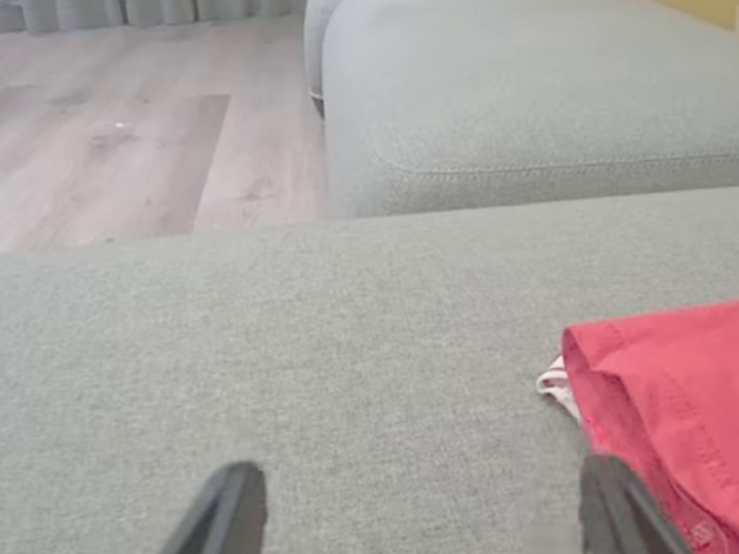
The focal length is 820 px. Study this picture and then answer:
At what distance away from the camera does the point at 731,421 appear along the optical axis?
8.98 inches

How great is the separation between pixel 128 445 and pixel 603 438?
0.167 meters

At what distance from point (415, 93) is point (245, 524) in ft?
2.616

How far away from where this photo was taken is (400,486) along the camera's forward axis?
0.857 feet

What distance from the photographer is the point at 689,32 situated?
3.546ft

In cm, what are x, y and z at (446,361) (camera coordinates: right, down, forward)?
(3.1, 3.4, 32.4)

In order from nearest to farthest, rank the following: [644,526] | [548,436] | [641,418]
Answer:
1. [644,526]
2. [641,418]
3. [548,436]

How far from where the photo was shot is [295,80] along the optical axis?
262.0cm

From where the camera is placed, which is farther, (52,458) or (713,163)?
(713,163)

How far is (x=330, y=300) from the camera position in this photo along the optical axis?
15.13 inches

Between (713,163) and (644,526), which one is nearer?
(644,526)

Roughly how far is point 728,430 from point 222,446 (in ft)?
0.555

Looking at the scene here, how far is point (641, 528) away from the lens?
86mm

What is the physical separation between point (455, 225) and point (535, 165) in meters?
0.259

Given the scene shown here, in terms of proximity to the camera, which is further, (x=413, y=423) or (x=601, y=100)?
(x=601, y=100)

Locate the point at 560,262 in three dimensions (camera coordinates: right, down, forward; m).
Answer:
(0.094, -0.007, 0.404)

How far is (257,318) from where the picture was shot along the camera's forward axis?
1.227 ft

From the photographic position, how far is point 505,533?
0.789 ft

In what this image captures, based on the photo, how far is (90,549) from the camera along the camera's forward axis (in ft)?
0.815

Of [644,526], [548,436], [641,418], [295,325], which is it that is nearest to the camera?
[644,526]

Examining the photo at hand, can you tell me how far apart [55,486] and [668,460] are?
0.201m

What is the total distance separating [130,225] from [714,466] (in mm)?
1469

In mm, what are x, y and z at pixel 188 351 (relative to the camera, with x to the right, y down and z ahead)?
(-76, 32, 350)
